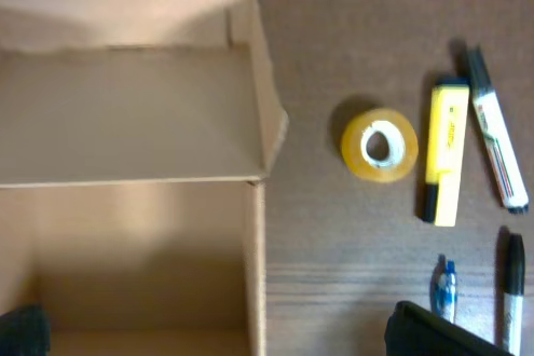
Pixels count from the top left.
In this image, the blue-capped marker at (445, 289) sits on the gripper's right.
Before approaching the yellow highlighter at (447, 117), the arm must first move 17.4 cm right and 0.8 cm up.
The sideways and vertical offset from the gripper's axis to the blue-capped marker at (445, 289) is 18.9 cm right and 13.1 cm down.
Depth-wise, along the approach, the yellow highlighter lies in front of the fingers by 20.2 cm.
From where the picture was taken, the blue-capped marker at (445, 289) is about 29.7 cm away.
